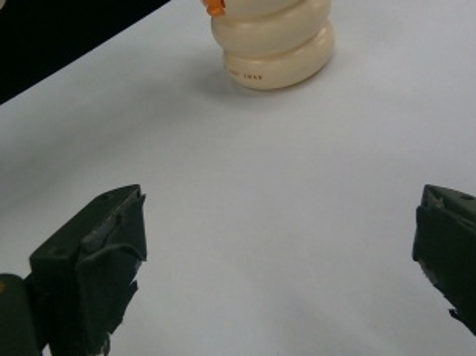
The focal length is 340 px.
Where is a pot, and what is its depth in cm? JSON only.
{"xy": [276, 41], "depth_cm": 26.3}
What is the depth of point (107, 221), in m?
0.080
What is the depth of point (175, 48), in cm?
41.1
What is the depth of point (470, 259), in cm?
7.3
